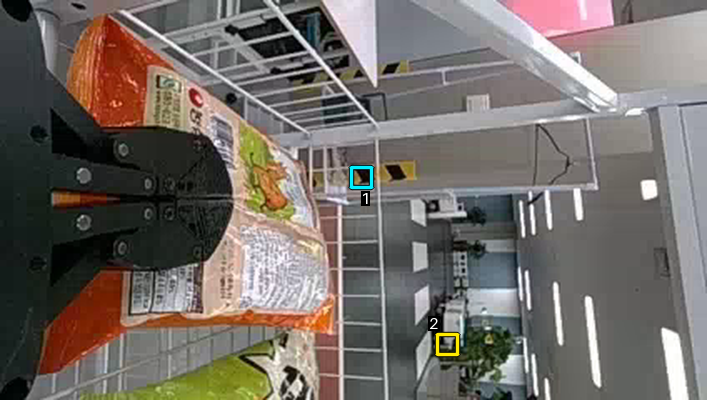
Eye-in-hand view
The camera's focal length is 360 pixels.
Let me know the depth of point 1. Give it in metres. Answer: Around 2.16 metres.
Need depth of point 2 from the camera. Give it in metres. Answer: The camera is 7.84 metres from point 2.
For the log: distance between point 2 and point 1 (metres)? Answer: Around 6.86 metres, point to point.
